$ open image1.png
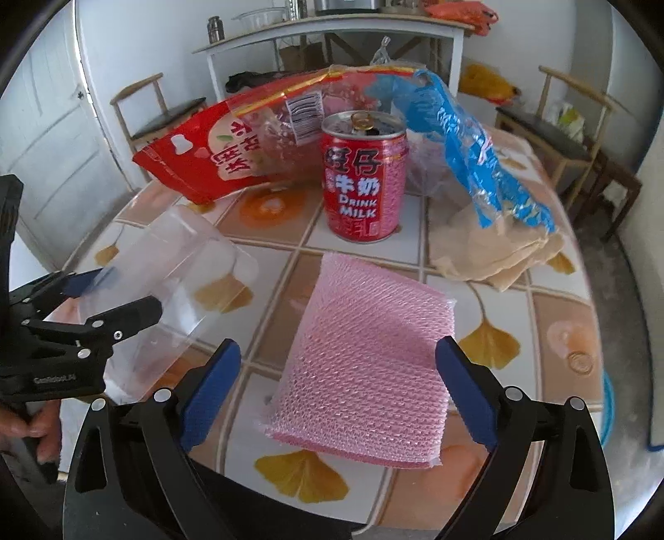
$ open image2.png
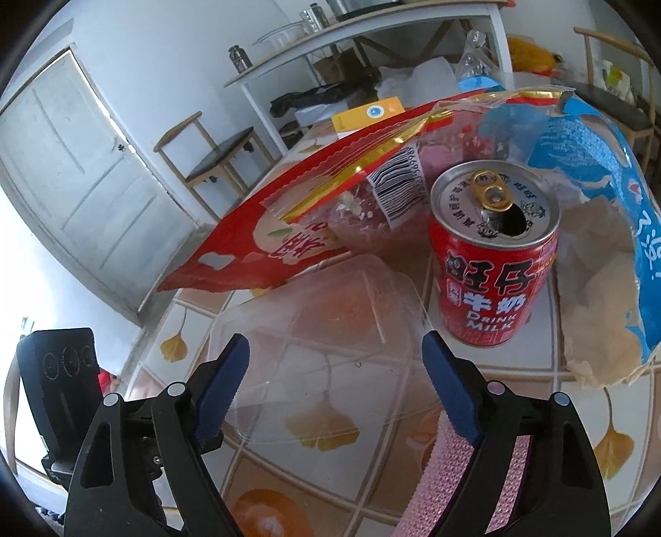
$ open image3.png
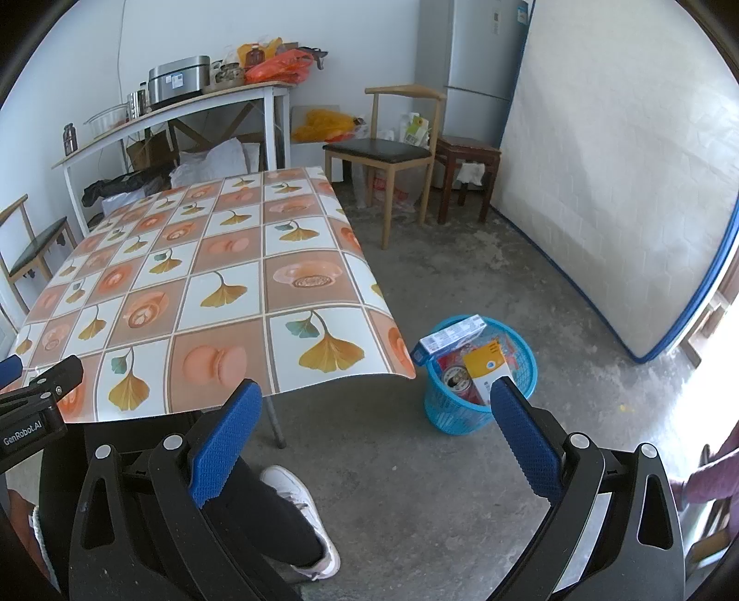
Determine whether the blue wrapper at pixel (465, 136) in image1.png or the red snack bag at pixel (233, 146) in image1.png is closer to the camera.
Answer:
The blue wrapper
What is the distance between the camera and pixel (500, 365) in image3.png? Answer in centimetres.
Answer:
About 46.7 centimetres
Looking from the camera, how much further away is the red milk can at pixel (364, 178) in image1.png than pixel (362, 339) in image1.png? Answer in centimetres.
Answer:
About 4.7 centimetres
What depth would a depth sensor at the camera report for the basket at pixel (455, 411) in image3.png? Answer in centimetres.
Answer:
About 52.2 centimetres
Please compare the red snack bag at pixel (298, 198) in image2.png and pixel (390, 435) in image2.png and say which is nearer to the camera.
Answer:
The red snack bag at pixel (298, 198) in image2.png
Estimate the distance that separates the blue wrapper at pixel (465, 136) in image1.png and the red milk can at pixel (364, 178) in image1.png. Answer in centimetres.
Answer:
About 7.4 centimetres
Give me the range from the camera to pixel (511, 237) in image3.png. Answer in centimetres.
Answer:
About 139.2 centimetres
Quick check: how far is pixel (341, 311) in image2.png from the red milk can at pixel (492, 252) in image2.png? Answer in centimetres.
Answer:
About 12.4 centimetres
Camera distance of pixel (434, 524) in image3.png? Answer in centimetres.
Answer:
About 46.4 centimetres
